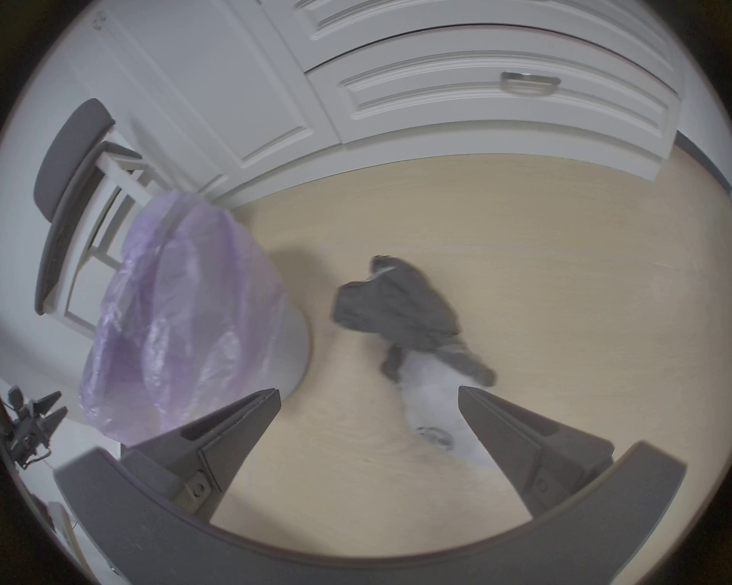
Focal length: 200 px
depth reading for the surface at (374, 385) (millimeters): 231
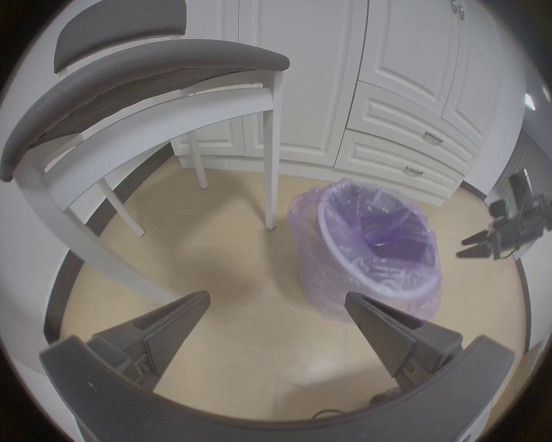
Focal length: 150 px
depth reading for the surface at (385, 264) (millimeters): 165
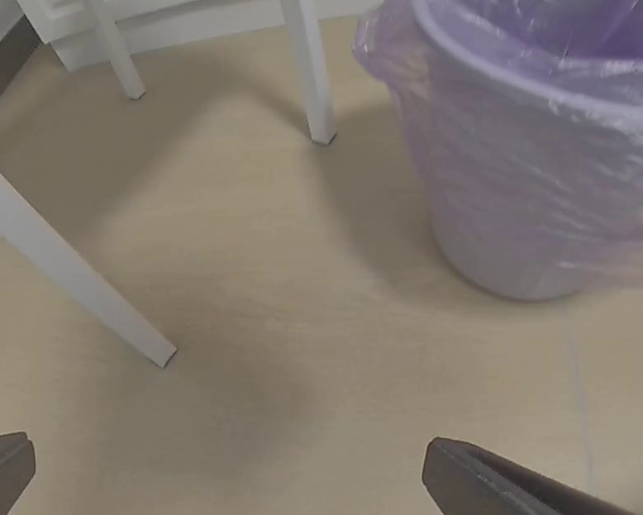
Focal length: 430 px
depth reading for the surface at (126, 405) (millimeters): 383
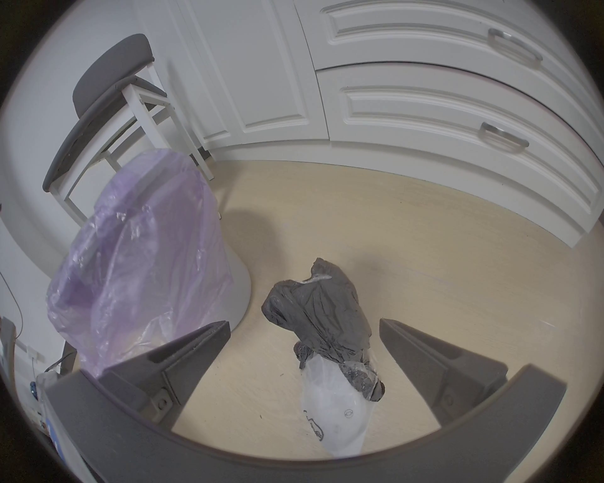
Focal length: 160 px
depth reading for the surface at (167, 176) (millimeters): 110
